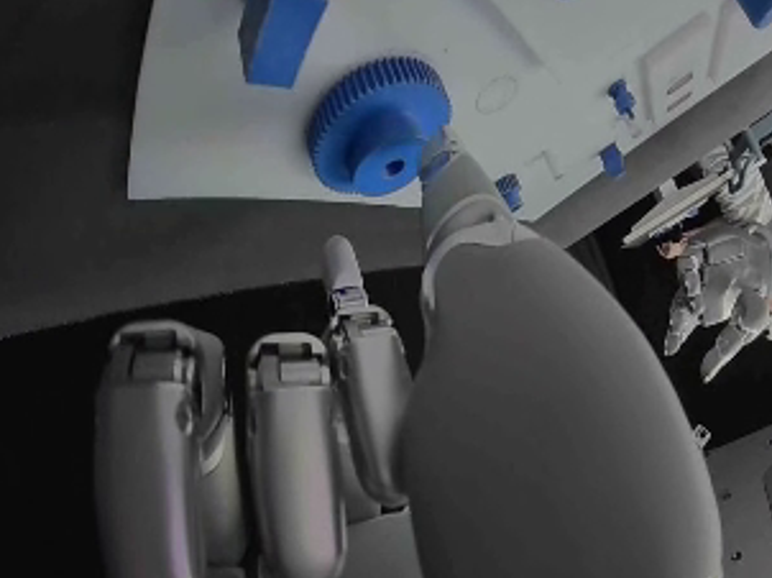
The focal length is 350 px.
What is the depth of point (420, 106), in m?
0.124
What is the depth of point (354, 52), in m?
0.105
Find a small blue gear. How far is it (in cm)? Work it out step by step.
Position in the image: (366, 136)
Endpoints: (338, 190), (415, 60)
Size in the image = sqrt((415 - 338)^2 + (190 - 60)^2) = 151 px
Physical size ≈ 5.4 cm
Depth = focal length * physical size / size in the image = 350 * 5.4 / 151 = 12.5 cm
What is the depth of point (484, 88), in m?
0.151
